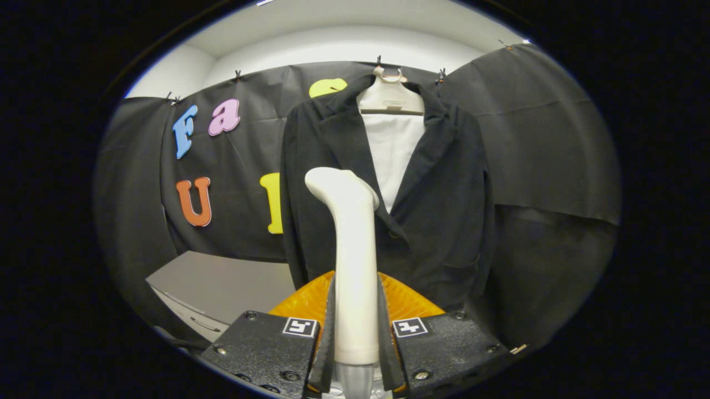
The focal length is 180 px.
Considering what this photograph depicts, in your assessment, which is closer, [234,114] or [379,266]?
[379,266]

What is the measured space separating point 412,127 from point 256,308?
52.0 centimetres

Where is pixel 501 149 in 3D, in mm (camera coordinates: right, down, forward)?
(495, -213, 446)

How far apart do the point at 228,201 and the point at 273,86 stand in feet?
2.228

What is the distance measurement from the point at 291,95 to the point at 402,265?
2.870ft

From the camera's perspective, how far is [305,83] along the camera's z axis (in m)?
0.633

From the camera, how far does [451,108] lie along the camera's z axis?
0.288 m

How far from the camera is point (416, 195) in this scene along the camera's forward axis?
277 mm

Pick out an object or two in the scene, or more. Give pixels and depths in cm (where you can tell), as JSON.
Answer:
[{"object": "black cloth wall", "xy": [532, 138]}, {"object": "white hanger", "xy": [390, 96]}, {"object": "white shirt", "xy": [393, 152], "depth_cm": 28.0}, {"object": "white garment steamer", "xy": [353, 260], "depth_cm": 11.5}, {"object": "black jacket", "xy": [444, 210], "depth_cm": 28.2}]

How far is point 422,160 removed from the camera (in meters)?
0.265

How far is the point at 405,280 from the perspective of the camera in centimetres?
28.2

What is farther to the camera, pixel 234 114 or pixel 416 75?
pixel 416 75

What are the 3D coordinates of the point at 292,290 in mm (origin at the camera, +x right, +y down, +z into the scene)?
(-160, 239, 353)

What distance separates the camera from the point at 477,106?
0.503 meters

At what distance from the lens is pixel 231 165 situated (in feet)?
2.132

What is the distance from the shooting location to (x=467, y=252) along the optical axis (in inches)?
11.25

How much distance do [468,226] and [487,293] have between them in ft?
2.057

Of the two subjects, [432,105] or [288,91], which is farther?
[288,91]
